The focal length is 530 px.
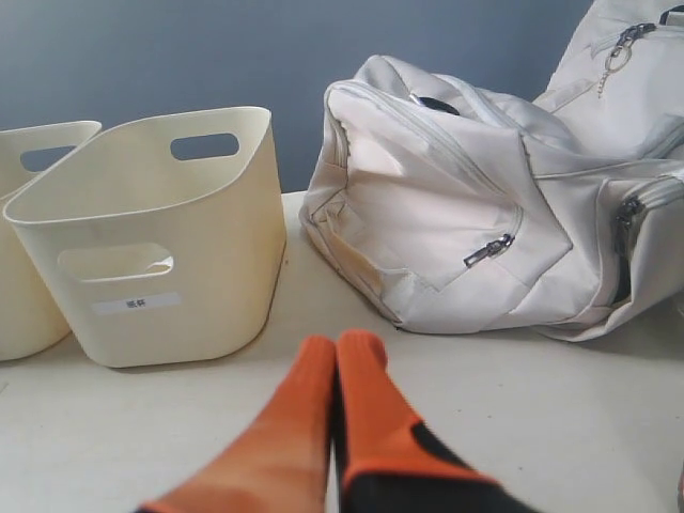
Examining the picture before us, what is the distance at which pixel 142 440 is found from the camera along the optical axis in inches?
14.15

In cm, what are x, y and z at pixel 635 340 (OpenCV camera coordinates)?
(20.8, 7.5, 37.6)

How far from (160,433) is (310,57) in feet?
1.983

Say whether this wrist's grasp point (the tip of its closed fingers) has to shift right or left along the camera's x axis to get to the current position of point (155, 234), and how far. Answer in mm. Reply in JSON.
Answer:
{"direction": "left", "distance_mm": 121}

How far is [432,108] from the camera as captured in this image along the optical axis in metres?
0.412

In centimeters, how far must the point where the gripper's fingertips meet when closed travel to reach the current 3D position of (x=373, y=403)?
3.4

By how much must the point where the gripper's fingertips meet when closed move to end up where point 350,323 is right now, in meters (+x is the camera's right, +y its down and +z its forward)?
(0.008, 0.042, 0.315)

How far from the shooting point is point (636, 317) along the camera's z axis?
1.293ft

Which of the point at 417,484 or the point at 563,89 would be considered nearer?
the point at 417,484

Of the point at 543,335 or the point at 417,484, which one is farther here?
the point at 543,335

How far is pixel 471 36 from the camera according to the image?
824 millimetres

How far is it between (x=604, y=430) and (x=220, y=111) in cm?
43.7

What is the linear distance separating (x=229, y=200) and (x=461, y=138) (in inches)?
6.42

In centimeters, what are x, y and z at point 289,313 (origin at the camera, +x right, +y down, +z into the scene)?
(-4.5, 6.9, 45.9)

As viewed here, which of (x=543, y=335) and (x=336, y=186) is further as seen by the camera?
(x=336, y=186)

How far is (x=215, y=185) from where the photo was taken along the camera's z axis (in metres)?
0.580

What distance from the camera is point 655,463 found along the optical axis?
11.58 inches

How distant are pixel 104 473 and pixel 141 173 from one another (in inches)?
12.32

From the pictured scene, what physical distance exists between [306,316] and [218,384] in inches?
3.65

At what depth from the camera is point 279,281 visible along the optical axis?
504 millimetres

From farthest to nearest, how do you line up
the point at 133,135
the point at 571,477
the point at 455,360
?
1. the point at 133,135
2. the point at 455,360
3. the point at 571,477

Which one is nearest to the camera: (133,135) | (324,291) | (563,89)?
(324,291)

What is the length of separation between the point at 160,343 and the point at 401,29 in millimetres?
604

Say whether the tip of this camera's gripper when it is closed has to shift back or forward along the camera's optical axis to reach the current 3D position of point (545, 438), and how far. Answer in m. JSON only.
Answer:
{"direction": "forward", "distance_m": 0.197}

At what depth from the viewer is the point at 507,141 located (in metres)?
0.328

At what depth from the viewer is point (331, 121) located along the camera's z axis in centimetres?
51.6

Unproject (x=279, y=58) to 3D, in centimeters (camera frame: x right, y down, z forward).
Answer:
(-9.2, -26.6, 80.0)
